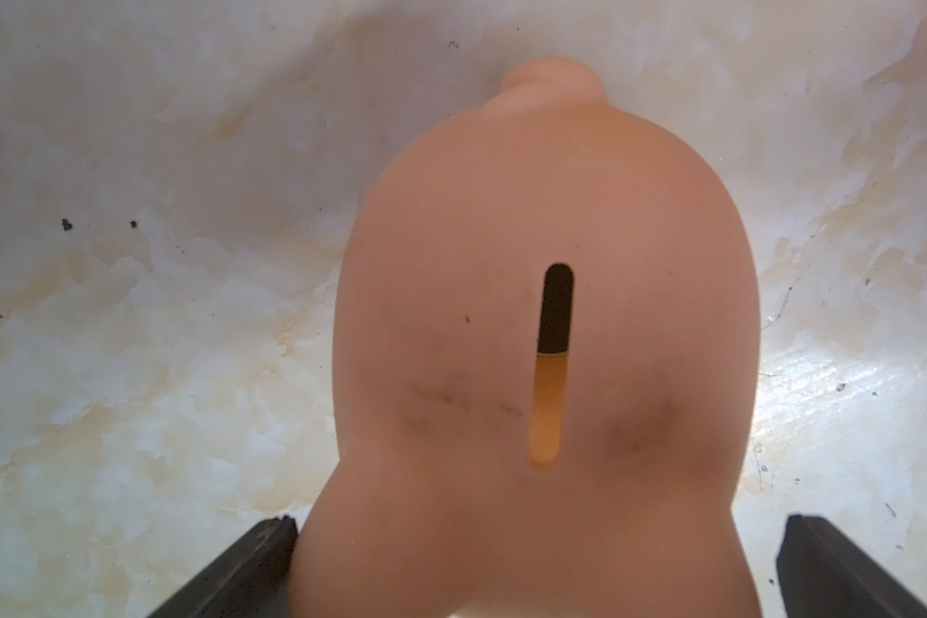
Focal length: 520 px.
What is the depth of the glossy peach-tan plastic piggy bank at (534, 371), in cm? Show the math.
Physical span ≈ 7.9 cm
Edge pixels: (333, 339), (753, 406)
Span in the image = √((753 − 333)² + (406 − 339)²) = 425 px
Depth = focal length × physical span / span in the image = 520 × 7.9 / 425 = 9.7 cm
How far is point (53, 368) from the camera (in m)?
0.199
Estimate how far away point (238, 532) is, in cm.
20.5
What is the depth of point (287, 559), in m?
0.094
